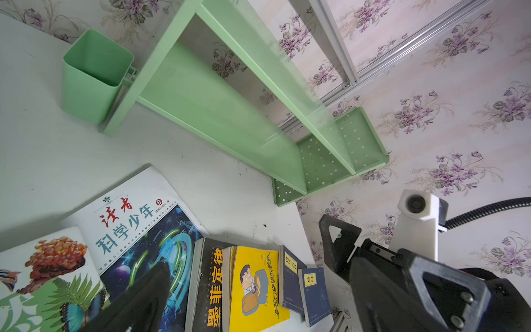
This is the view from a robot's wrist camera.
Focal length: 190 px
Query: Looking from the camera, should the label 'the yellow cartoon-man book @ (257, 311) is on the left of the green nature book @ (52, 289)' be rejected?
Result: yes
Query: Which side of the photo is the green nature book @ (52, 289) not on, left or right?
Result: right
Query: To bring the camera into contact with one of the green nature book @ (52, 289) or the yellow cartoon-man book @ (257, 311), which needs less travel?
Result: the green nature book
